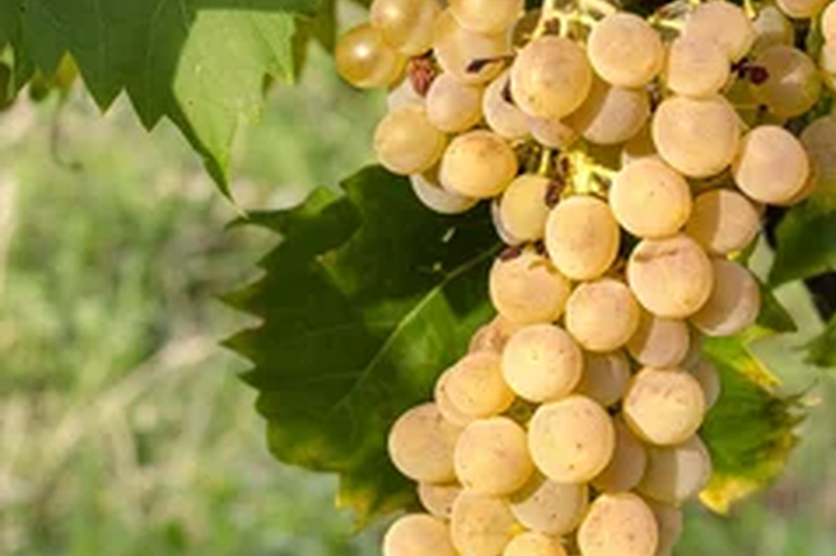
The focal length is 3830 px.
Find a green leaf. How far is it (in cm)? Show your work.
Location: (358, 323)
Endpoints: (316, 470), (400, 180)
Size in pixels = sqrt((400 - 316)^2 + (470 - 180)^2) = 302 px
True size ≈ 6.2 cm
Depth = focal length * true size / size in pixels = 3830 * 6.2 / 302 = 78.6 cm
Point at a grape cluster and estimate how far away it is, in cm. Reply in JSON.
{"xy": [575, 291], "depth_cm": 66.3}
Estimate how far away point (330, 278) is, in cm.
77.6
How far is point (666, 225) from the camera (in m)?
0.652
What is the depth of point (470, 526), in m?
0.676
